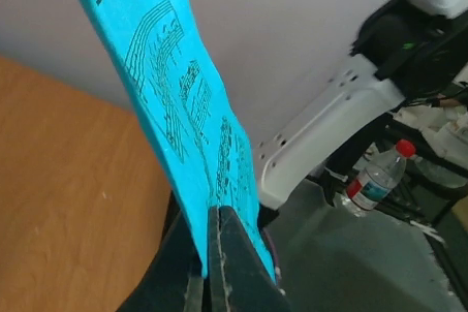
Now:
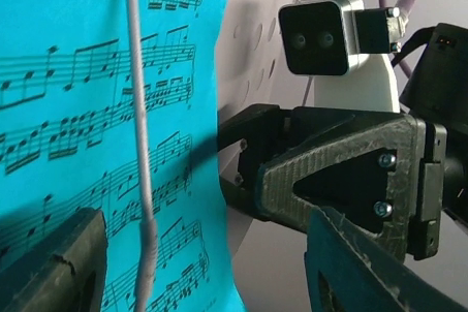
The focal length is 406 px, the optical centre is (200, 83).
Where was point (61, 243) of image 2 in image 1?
on the gripper
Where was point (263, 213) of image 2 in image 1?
moved
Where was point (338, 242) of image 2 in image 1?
on the gripper
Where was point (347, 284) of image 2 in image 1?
on the gripper
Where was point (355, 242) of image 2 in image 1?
on the gripper
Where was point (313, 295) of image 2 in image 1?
on the gripper
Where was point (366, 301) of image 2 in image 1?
on the gripper
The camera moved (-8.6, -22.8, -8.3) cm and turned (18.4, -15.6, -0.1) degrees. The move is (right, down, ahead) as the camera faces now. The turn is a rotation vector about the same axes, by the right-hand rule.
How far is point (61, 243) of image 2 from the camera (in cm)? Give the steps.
Same point in image 1: it moves with the camera, so can't triangulate
Depth by eye ≈ 7.2 cm
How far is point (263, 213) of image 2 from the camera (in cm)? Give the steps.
Same point in image 1: it moved, so can't triangulate
Depth by eye ≈ 14.0 cm
